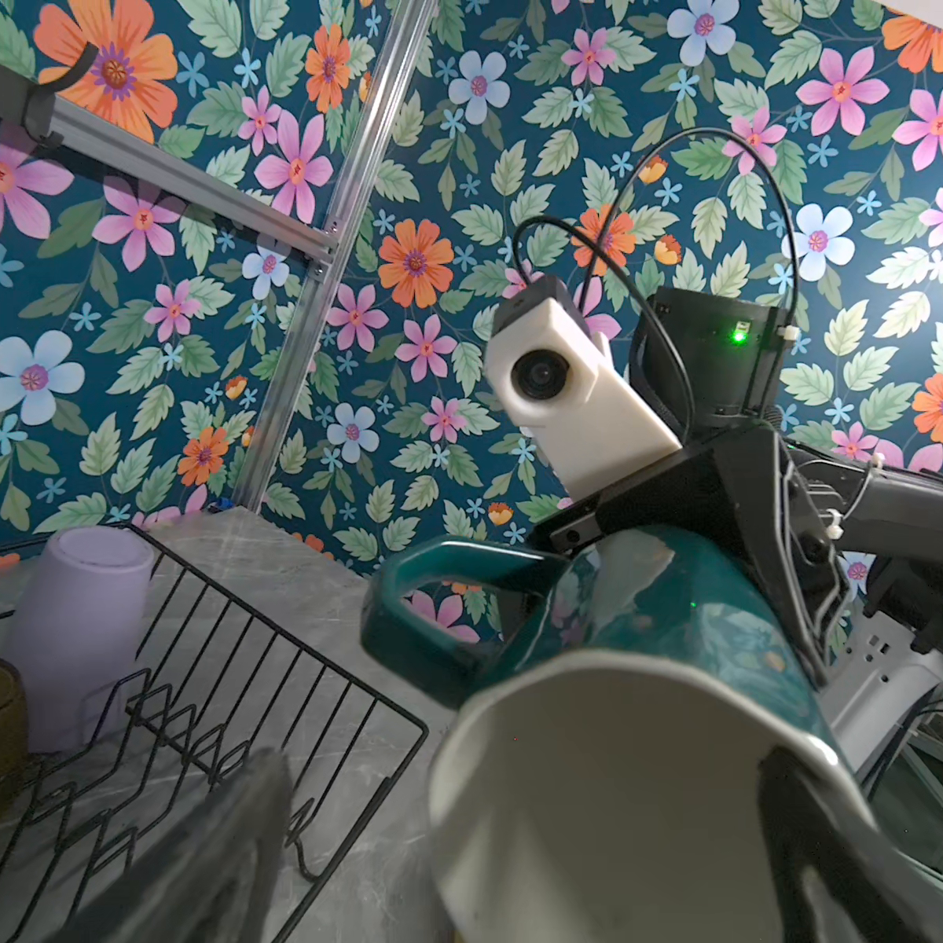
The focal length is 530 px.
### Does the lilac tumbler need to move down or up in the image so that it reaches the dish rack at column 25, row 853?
Down

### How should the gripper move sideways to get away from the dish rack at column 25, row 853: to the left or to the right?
Right

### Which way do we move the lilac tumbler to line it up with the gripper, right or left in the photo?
Right

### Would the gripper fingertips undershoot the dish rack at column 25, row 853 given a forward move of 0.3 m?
No

